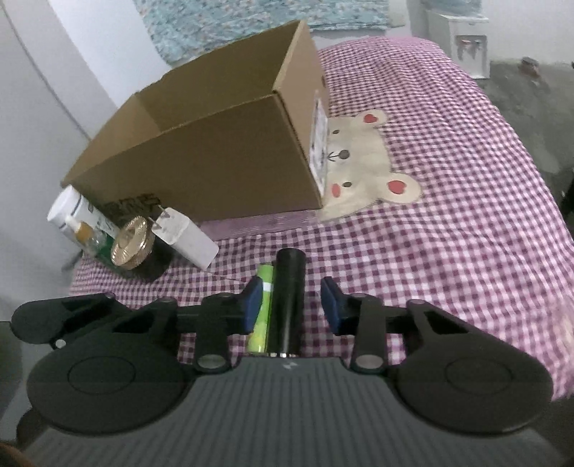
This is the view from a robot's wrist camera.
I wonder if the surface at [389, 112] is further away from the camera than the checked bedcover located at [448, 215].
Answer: yes
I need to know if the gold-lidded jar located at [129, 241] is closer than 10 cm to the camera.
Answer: no
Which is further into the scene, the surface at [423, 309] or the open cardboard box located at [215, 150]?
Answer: the open cardboard box located at [215, 150]
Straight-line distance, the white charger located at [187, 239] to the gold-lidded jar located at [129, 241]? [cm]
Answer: 7.9 cm
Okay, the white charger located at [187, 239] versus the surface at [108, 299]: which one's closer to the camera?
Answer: the surface at [108, 299]
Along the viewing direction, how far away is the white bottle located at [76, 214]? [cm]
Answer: 23.0 cm
